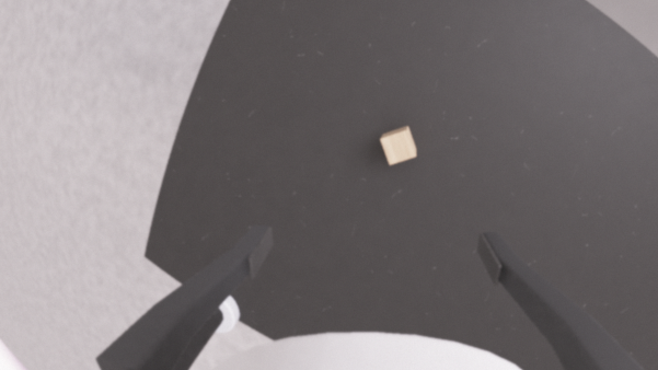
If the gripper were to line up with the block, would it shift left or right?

right

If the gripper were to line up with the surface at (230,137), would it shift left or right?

left

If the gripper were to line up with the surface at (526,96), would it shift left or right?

right

